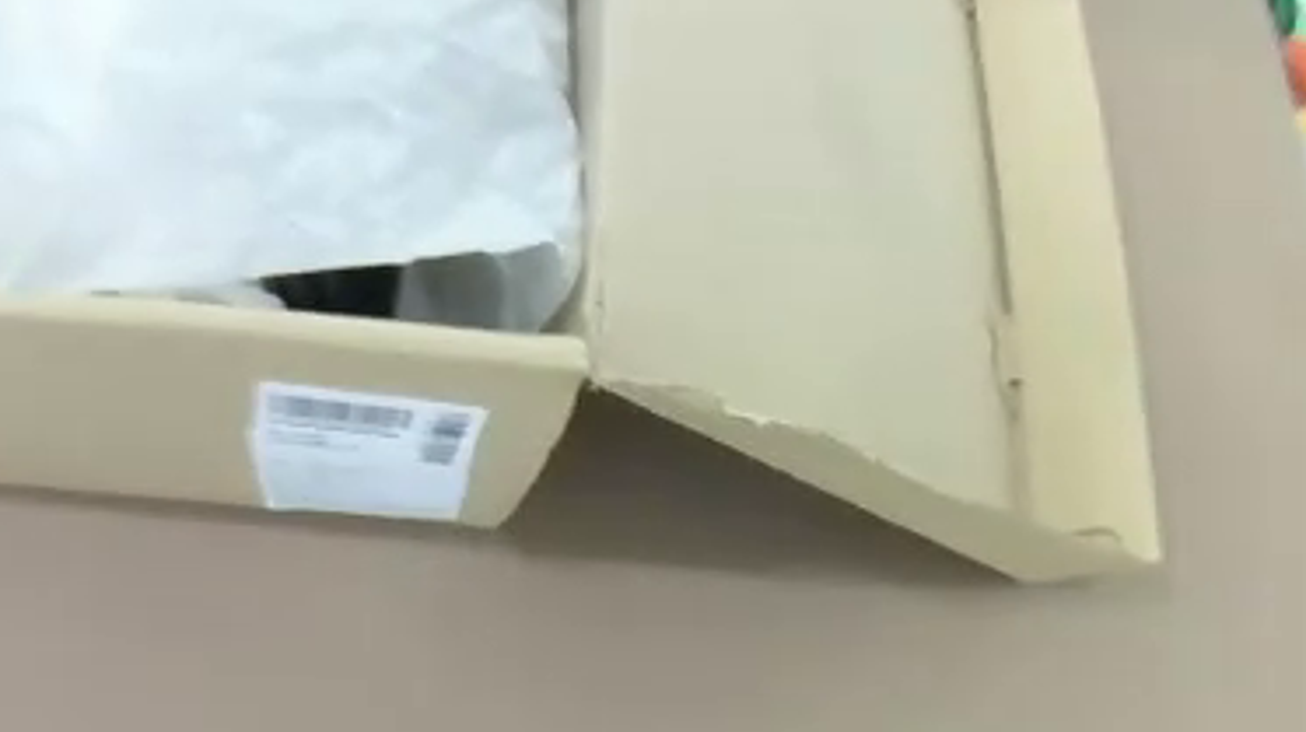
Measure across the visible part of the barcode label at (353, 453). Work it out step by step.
Actual size ~ 5.2 cm
Endpoints: (251, 441), (470, 468)
Size in the image = sqrt((470 - 251)**2 + (468 - 441)**2) = 221 px
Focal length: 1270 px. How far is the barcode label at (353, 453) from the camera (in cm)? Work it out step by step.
Depth = focal length * actual size / size in the image = 1270 * 5.2 / 221 = 29.9 cm
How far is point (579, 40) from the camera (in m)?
0.29
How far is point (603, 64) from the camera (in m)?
0.27
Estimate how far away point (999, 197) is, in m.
0.45
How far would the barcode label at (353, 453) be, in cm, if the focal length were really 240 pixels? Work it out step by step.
Depth = focal length * actual size / size in the image = 240 * 5.2 / 221 = 5.6 cm
